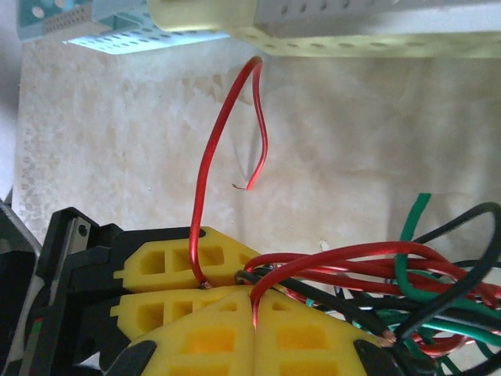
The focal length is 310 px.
> Quick check: fingertips to the blue basket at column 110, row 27, along the approach axis, how far (m)? Format: JSON
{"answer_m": 0.137}
> How far must the arm move sideways so the gripper is aligned with the blue basket (m)? Format: JSON Count right as positive.
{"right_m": -0.083}
